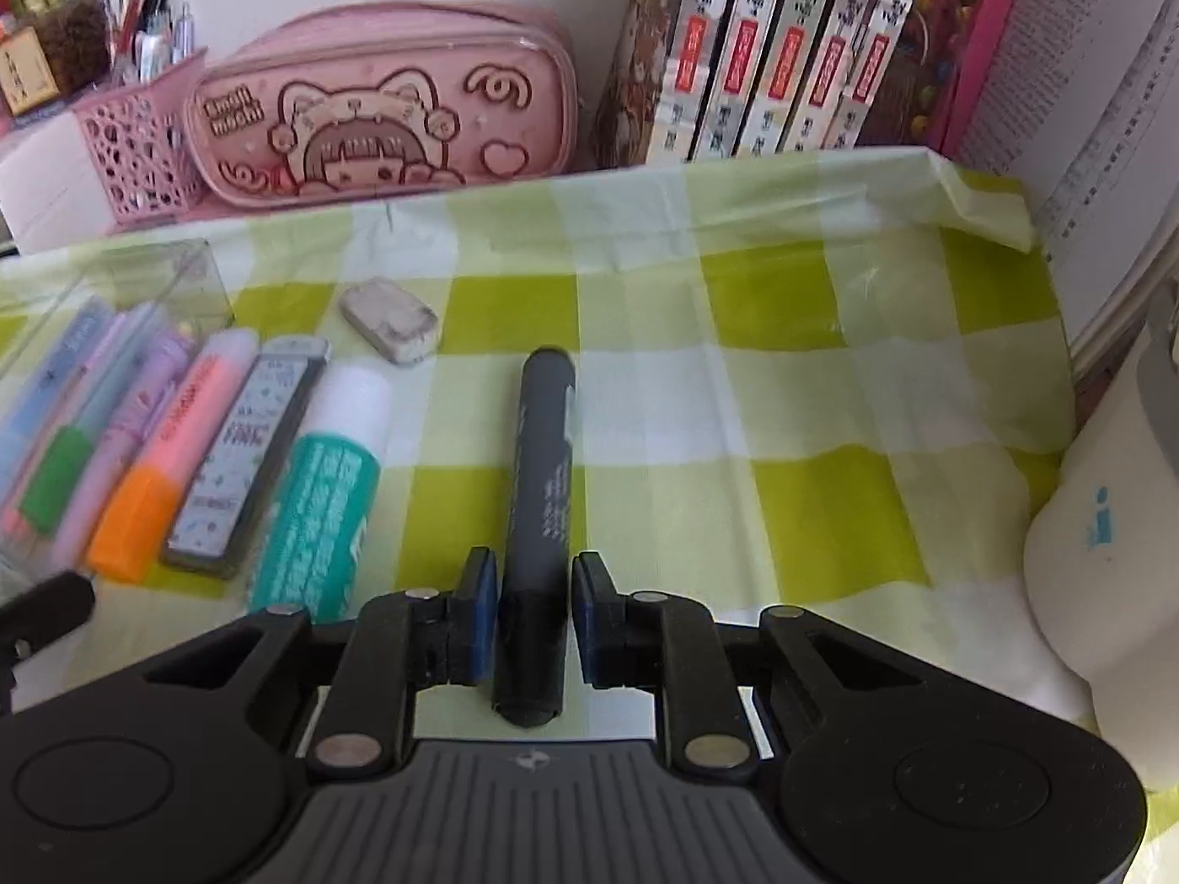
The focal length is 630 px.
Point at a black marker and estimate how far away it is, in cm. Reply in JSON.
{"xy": [539, 490], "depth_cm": 17.0}
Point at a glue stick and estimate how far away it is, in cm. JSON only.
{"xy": [325, 499], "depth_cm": 16.6}
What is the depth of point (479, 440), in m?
0.215
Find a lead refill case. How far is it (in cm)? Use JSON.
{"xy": [248, 465], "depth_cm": 20.2}
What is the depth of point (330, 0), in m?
0.322
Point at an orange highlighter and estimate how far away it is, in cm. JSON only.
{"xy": [141, 508], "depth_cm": 18.2}
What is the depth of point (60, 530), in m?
0.176
